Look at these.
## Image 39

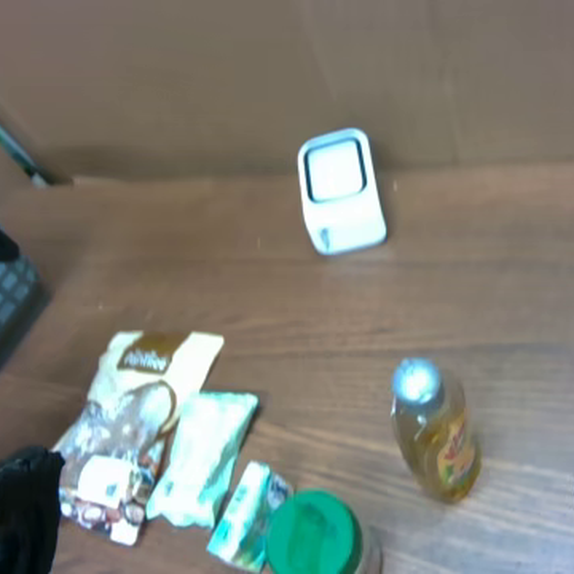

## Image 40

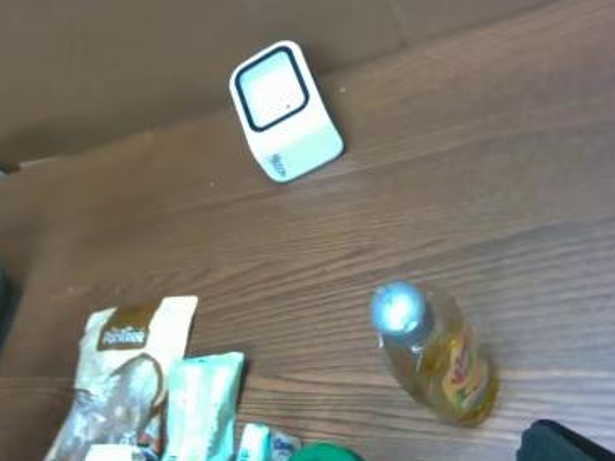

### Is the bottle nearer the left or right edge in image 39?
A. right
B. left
A. right

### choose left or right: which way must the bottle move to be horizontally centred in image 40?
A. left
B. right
A. left

